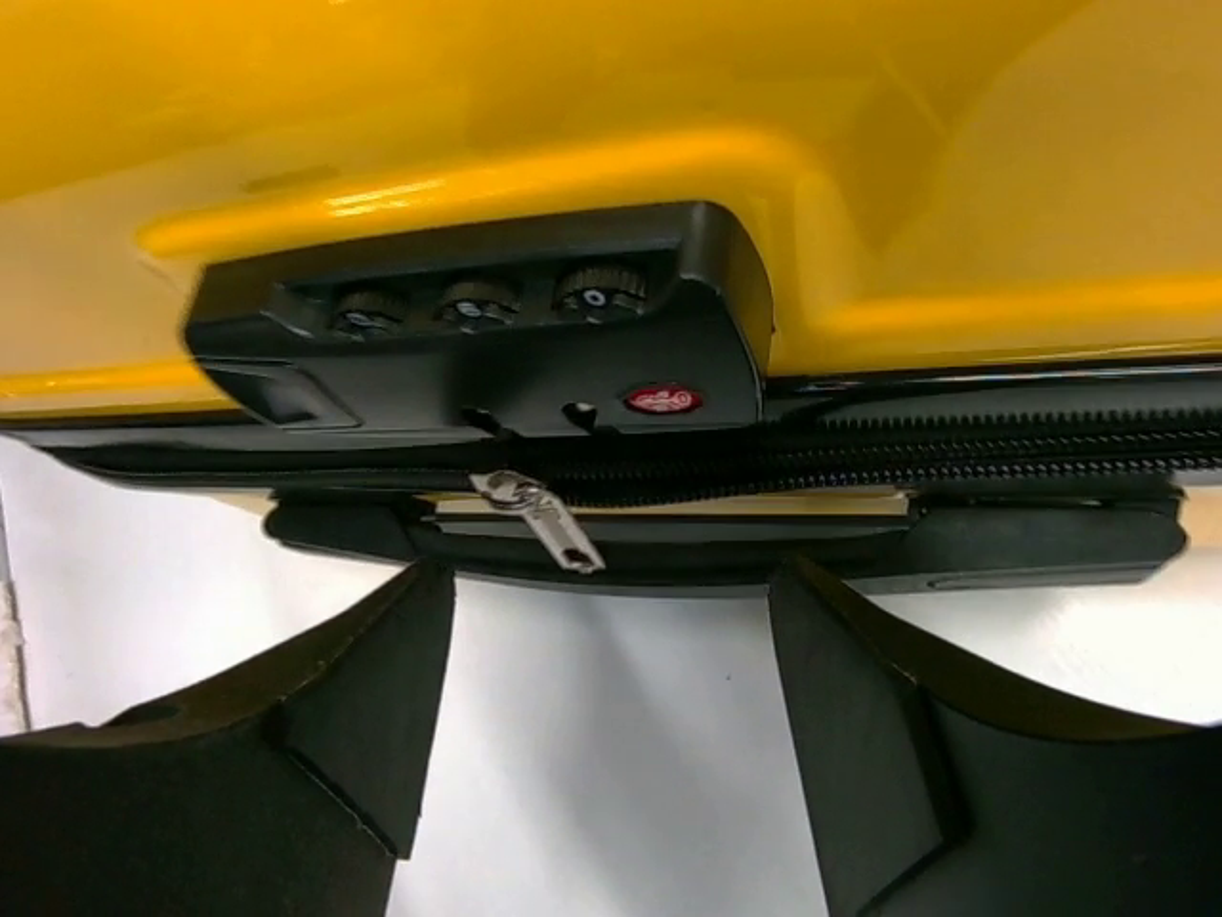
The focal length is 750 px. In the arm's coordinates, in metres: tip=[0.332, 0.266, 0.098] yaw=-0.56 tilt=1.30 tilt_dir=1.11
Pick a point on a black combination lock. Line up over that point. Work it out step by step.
Black combination lock: pixel (478, 316)
Where the gripper would land: (725, 662)
Error right in the picture ≈ 0.011 m, after correcting for the viewing angle (in raw pixels, the point is left of the landing spot)
Error up in the picture ≈ 0.009 m
Picture right, in the arm's axes = (cos(yaw), sin(yaw)) = (cos(-0.56), sin(-0.56)) = (0.847, -0.531)
Picture up, in the arm's axes = (-sin(yaw), cos(yaw)) = (0.531, 0.847)
Move = error right · picture right + error up · picture up = 0.011 · (0.847, -0.531) + 0.009 · (0.531, 0.847) = (0.014, 0.002) m
New position = tip + move = (0.332, 0.266) + (0.014, 0.002) = (0.346, 0.268) m
Distance to move = √(0.014² + 0.002²) = 0.014 m
Lined up to begin with (within 0.02 m)? 0.014 < 0.02, so yes
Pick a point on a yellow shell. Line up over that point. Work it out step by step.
Yellow shell: pixel (573, 94)
Where the gripper would land: (725, 662)
Error right in the picture ≈ 0.029 m, after correcting for the viewing angle (in raw pixels, the point is left of the landing spot)
Error up in the picture ≈ 0.021 m
Picture right, in the arm's axes = (cos(yaw), sin(yaw)) = (cos(-0.56), sin(-0.56)) = (0.847, -0.531)
Picture up, in the arm's axes = (-sin(yaw), cos(yaw)) = (0.531, 0.847)
Move = error right · picture right + error up · picture up = 0.029 · (0.847, -0.531) + 0.021 · (0.531, 0.847) = (0.036, 0.002) m
New position = tip + move = (0.332, 0.266) + (0.036, 0.002) = (0.368, 0.268) m
Distance to move = √(0.036² + 0.002²) = 0.036 m
Lined up to begin with (within 0.02 m)? 0.036 ≥ 0.02, so no
